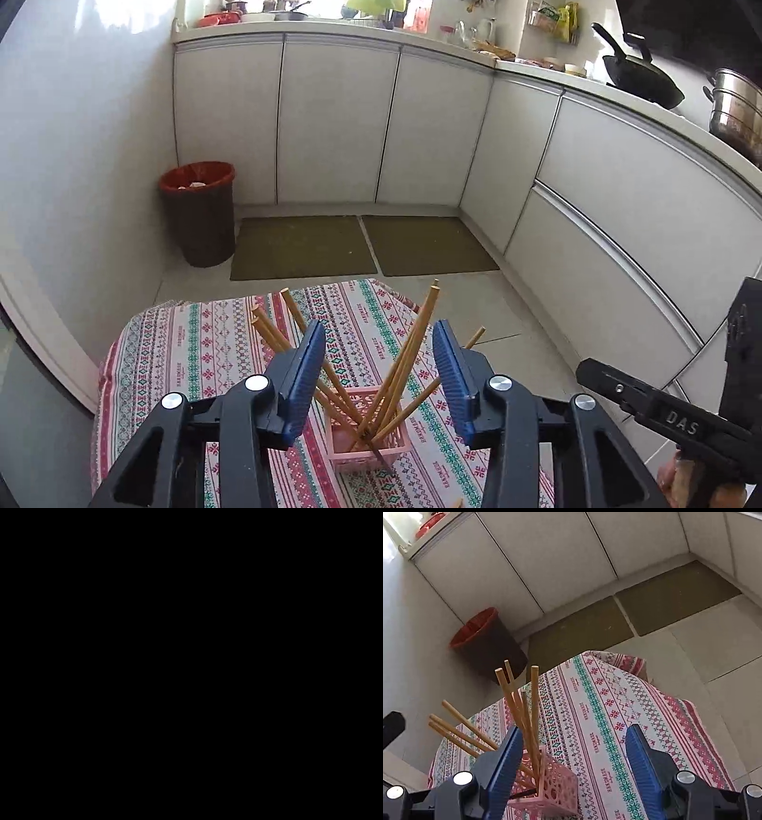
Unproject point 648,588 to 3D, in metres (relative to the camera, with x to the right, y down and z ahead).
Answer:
(0.367, -0.374, 1.091)

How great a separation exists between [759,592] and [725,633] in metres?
0.196

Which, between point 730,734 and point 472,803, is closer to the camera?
point 472,803

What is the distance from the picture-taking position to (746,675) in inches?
22.61

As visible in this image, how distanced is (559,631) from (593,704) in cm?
79.2

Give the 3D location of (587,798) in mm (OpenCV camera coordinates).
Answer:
(22, 198, 322)

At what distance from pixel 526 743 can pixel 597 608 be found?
991 mm

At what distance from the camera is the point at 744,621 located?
2.268ft

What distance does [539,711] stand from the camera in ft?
1.597

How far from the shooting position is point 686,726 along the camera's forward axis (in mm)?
330

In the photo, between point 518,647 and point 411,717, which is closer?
point 411,717

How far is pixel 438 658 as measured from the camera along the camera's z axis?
919 millimetres

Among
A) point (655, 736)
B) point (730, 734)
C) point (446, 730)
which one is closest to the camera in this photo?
point (446, 730)

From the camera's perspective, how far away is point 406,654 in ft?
2.467

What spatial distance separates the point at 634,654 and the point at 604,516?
612mm

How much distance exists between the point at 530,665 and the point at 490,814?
42.39 inches

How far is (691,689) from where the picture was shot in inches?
25.55

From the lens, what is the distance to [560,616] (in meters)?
1.242

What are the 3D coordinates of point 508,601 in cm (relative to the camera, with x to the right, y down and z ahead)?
(-31.5, -31.7, 114.2)

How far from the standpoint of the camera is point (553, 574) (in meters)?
1.072

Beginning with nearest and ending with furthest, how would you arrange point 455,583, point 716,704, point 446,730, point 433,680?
point 446,730 → point 716,704 → point 433,680 → point 455,583

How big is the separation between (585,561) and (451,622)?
2.349 feet

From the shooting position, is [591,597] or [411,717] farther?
[591,597]
